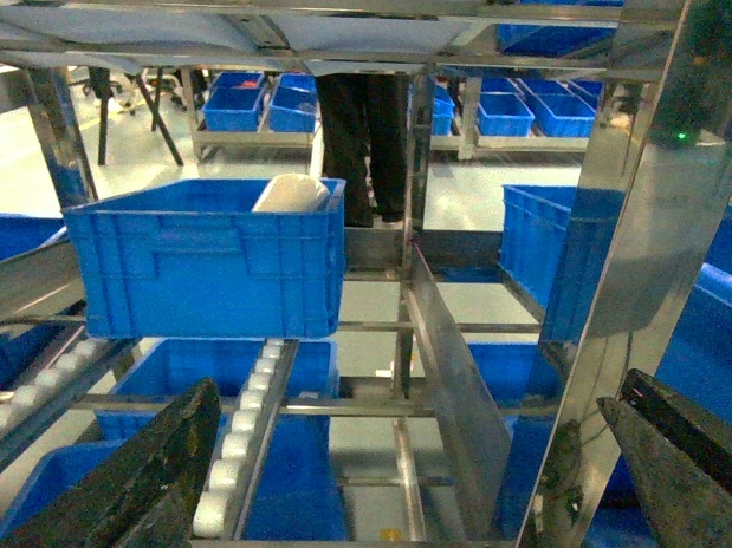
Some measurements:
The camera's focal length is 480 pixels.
Pixel (629, 289) lies at roughly 18.3 centimeters from the camera.
Comparing pixel (656, 187) with pixel (161, 456), the object at greater depth is pixel (656, 187).
From the viewpoint of this photo, pixel (34, 67) is 80.8 centimeters away.
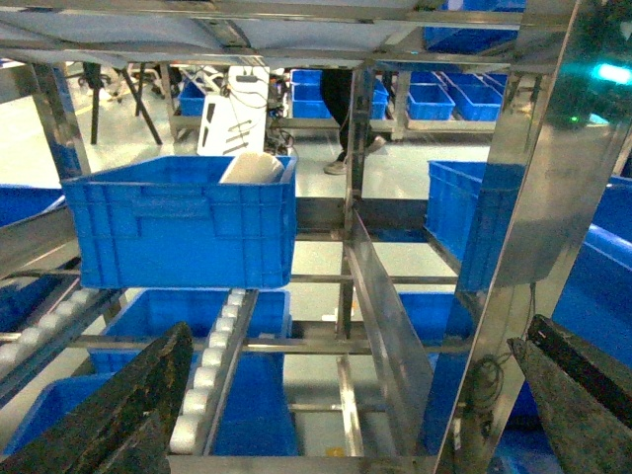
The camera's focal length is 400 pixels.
Pixel (588, 64) lies at roughly 14.6 centimeters from the camera.
Comparing pixel (538, 354) with pixel (559, 171), the object at greater depth is pixel (559, 171).
From the viewpoint of this photo, pixel (555, 277) is 19.1 centimeters away.
